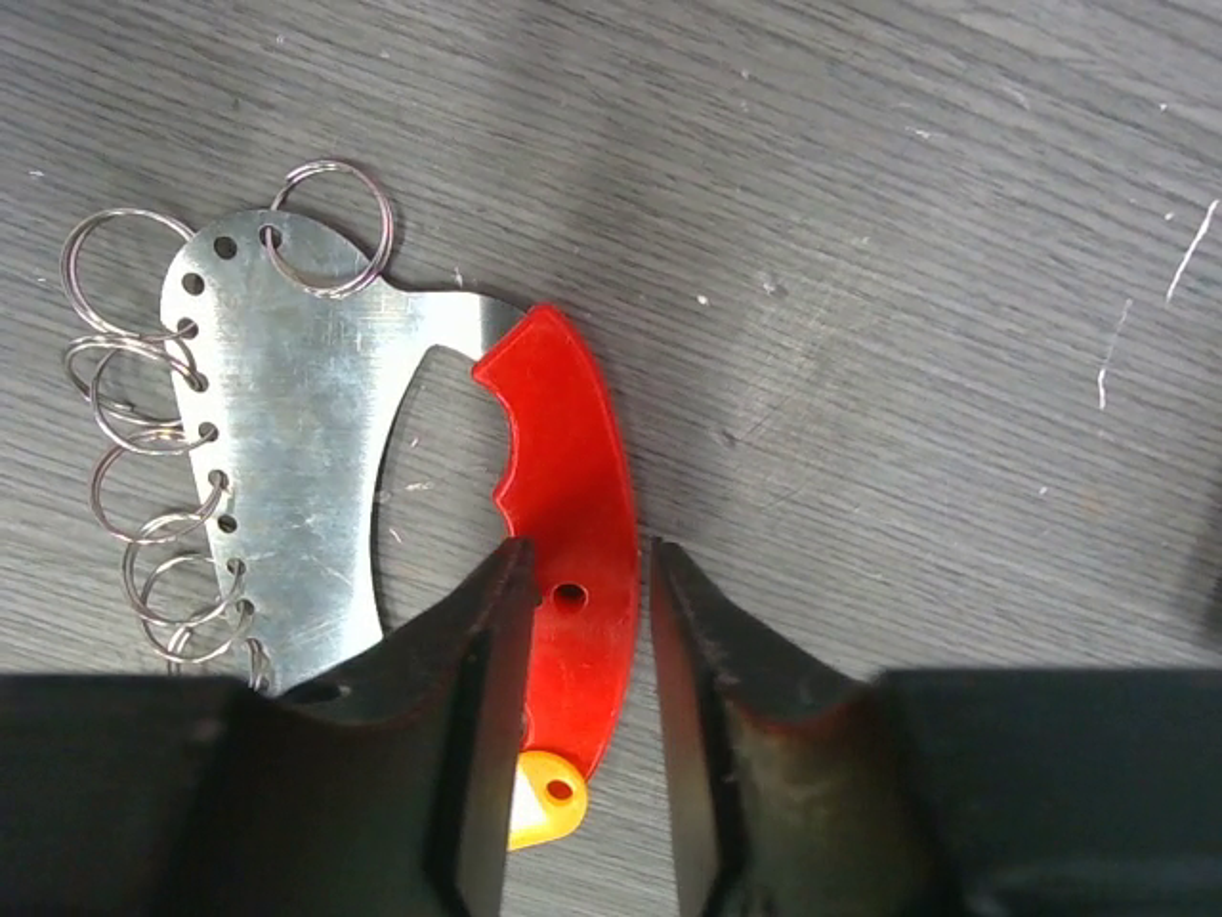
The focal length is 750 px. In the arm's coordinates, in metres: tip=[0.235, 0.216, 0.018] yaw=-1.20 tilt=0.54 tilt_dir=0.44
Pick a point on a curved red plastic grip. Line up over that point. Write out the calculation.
Curved red plastic grip: at (562, 495)
Where the gripper would land: (590, 555)
Gap right in the picture: about -0.006 m
Gap up in the picture: about 0.013 m
Picture right, in the arm's axes = (cos(yaw), sin(yaw)) = (cos(-1.20), sin(-1.20)) = (0.362, -0.932)
Picture up, in the arm's axes = (-sin(yaw), cos(yaw)) = (0.932, 0.362)
Move = gap right * picture right + gap up * picture up = -0.006 * (0.362, -0.932) + 0.013 * (0.932, 0.362) = (0.010, 0.010) m
Target = tip + move = (0.235, 0.216) + (0.010, 0.010) = (0.245, 0.226) m
Length of the move = sqrt(0.010^2 + 0.010^2) = 0.014 m
Lined up before moving (within 0.02 m)? 0.014 < 0.02, so yes
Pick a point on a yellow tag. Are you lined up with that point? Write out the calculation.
Yellow tag: at (548, 788)
Where the gripper would land: (590, 555)
Gap right in the picture: about -0.011 m
Gap up in the picture: about -0.061 m
Picture right, in the arm's axes = (cos(yaw), sin(yaw)) = (cos(-1.20), sin(-1.20)) = (0.362, -0.932)
Picture up, in the arm's axes = (-sin(yaw), cos(yaw)) = (0.932, 0.362)
Move = gap right * picture right + gap up * picture up = -0.011 * (0.362, -0.932) + (-0.061) * (0.932, 0.362) = (-0.061, -0.012) m
Target = tip + move = (0.235, 0.216) + (-0.061, -0.012) = (0.174, 0.204) m
Length of the move = sqrt((-0.061)^2 + (-0.012)^2) = 0.062 m
Lined up (within 0.02 m)? 0.062 >= 0.02, so no
